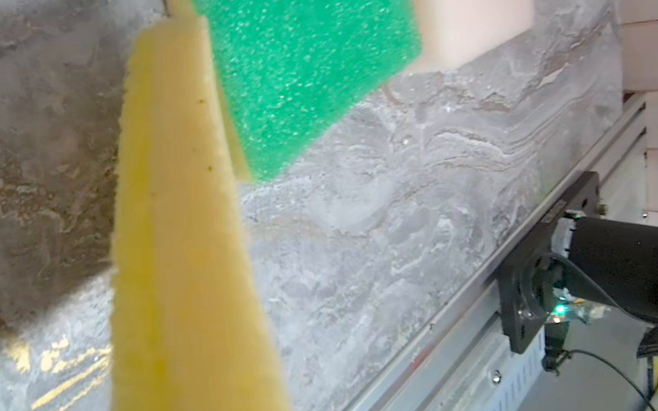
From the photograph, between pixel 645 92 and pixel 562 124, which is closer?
pixel 562 124

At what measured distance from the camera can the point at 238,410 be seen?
0.074m

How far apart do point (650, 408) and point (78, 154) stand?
79.6 centimetres

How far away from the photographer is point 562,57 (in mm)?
439

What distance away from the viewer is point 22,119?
0.110 m

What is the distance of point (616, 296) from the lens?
419mm

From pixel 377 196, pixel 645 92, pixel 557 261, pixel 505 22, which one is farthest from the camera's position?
pixel 645 92

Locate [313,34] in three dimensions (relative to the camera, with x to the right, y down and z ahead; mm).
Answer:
(-6, -60, 170)

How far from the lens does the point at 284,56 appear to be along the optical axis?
16.0 cm

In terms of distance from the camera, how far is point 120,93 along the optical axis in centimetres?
13.2

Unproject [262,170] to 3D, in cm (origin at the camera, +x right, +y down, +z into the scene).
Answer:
(-2.3, -1.1, 15.7)

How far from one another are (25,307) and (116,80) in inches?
2.76

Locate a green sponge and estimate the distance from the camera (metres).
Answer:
[304,28], 0.166 metres

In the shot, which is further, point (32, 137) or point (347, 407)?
point (347, 407)

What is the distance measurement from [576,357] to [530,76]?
0.276m

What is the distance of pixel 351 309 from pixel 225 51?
0.148 m

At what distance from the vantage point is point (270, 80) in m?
0.156

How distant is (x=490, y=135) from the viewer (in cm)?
34.9
